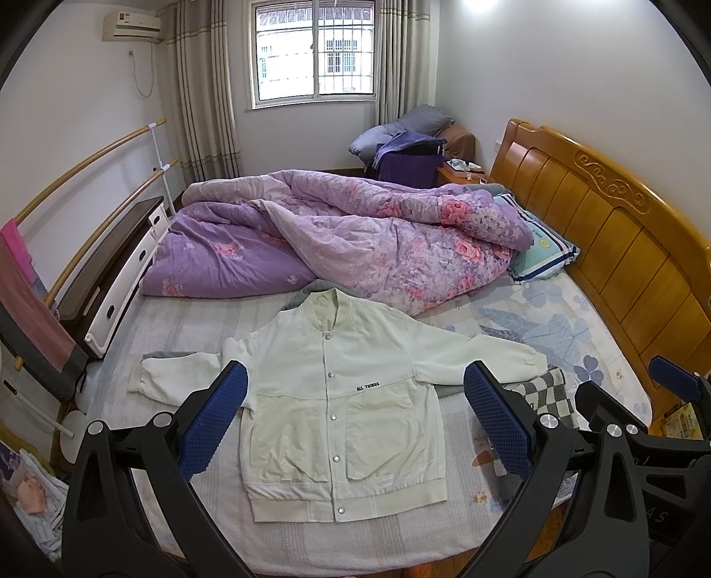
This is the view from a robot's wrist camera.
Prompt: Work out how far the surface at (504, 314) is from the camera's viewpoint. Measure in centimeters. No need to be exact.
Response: 93 cm

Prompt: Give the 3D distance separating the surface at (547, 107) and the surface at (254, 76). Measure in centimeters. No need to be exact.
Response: 294 cm

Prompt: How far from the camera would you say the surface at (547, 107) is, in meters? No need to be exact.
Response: 1.08 m

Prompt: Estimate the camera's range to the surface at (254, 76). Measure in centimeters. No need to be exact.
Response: 226 cm

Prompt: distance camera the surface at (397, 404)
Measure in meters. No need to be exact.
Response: 0.68 m

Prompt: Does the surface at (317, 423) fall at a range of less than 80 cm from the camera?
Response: yes

